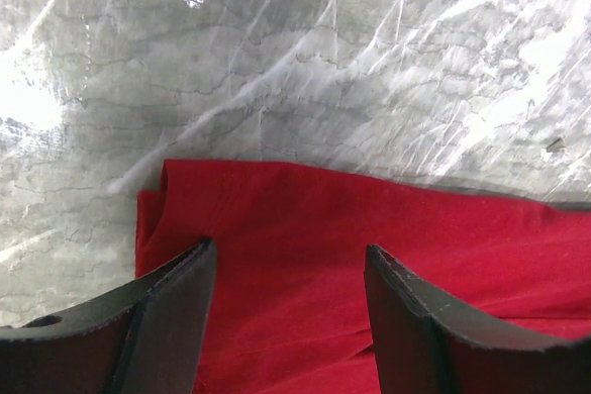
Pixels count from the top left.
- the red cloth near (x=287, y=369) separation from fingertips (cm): 9.1
